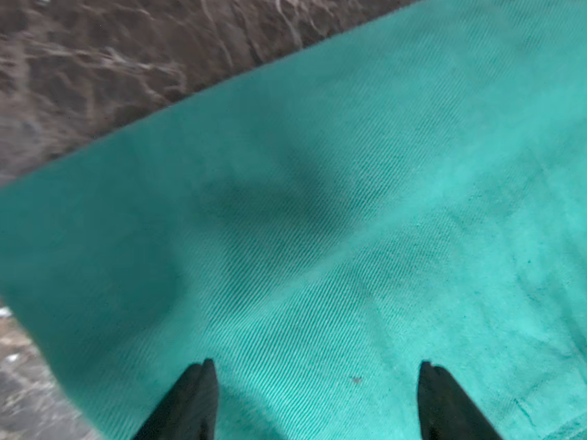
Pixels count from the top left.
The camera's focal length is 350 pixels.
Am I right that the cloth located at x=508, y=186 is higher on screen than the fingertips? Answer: Yes.
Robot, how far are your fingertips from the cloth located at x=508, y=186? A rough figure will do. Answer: About 0.11 metres.
